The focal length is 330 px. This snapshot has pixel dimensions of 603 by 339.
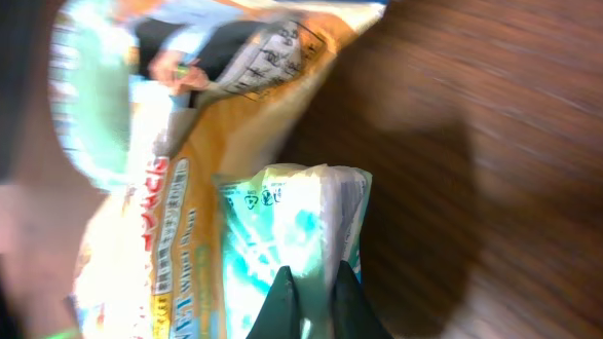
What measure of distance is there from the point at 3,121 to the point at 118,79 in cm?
36.9

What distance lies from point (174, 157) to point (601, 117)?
108 millimetres

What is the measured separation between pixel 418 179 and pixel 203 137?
6.8 centimetres

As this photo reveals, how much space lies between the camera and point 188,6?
107 mm

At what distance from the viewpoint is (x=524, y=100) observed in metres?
0.087

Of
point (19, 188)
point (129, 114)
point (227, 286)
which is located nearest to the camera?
point (227, 286)

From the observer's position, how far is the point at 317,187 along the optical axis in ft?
0.276

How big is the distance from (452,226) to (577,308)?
0.112 ft

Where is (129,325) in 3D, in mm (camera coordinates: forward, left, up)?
(106, 55, -50)

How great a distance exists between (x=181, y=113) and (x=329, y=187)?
0.043 metres

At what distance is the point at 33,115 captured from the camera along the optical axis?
0.402 metres

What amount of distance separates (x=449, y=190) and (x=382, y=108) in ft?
0.114

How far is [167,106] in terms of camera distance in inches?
3.32

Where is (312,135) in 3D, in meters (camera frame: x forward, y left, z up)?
(0.132, -0.005, 0.014)

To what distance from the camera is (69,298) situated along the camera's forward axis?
0.330m

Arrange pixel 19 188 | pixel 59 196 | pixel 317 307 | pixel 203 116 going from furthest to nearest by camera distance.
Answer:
pixel 19 188, pixel 59 196, pixel 203 116, pixel 317 307

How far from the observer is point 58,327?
355 mm

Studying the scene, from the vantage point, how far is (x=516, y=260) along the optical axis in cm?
8.8

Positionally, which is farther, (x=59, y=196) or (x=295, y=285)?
(x=59, y=196)

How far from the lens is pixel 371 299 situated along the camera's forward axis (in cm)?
11.6

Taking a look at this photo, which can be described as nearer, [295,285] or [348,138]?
[295,285]

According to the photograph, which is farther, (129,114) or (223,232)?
(129,114)

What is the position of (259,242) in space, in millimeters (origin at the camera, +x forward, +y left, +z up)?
(104, 13, -23)
